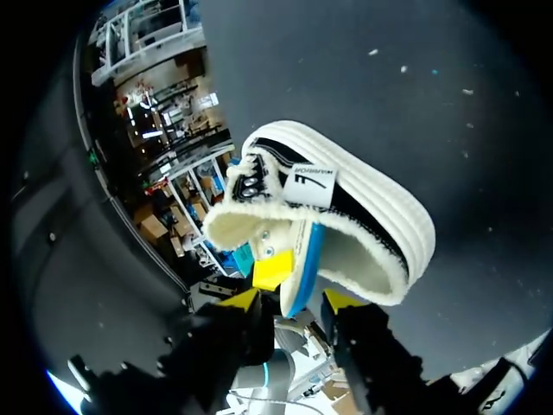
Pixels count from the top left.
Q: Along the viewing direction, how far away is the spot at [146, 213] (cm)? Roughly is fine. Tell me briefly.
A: That's 222cm.
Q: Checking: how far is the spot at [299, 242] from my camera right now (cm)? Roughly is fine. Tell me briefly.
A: It's 12cm away.
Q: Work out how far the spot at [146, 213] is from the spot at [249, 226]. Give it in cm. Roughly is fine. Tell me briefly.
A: Roughly 301cm.
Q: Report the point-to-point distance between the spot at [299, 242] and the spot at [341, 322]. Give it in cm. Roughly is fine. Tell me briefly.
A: Estimated: 6cm.
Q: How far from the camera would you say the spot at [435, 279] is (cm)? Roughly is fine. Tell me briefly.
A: 11cm, roughly.
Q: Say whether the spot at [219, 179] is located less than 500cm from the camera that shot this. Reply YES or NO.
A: YES
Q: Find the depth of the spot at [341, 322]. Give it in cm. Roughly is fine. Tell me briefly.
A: Maybe 7cm.
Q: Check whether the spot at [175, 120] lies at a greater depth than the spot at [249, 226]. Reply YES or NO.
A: YES
